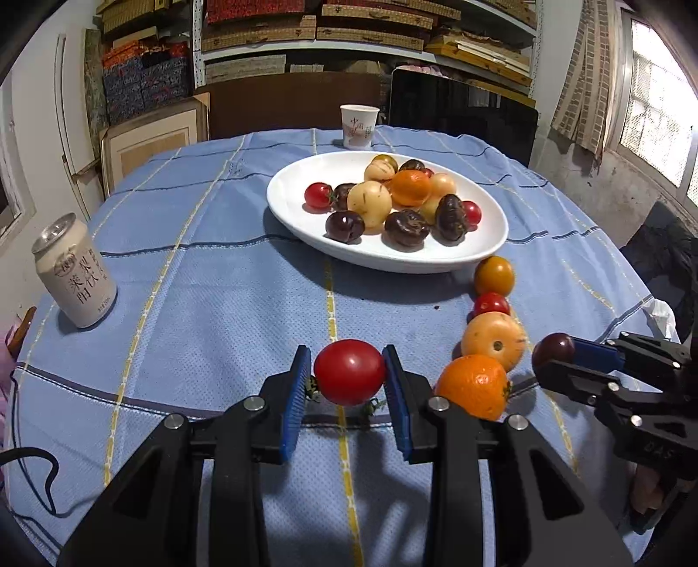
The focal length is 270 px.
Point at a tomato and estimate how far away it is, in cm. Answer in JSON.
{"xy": [350, 372], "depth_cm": 10.2}
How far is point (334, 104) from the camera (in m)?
1.058
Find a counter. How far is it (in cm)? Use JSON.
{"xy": [217, 305], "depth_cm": 18.8}
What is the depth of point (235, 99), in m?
0.941
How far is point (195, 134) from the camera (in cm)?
94.6
